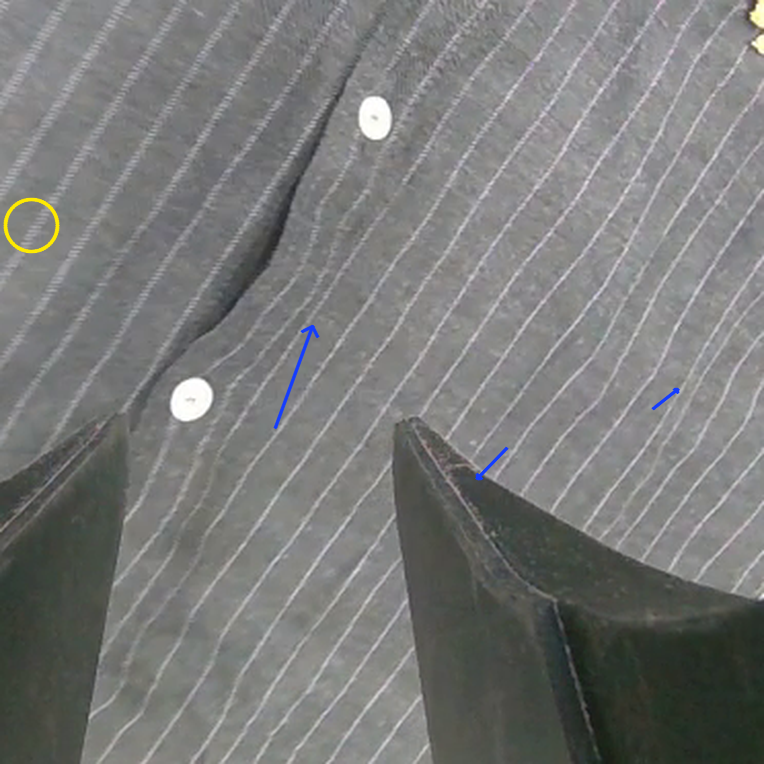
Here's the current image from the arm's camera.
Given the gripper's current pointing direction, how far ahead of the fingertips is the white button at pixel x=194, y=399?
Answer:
4.7 centimetres
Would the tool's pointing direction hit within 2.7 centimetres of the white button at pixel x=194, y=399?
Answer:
Nope
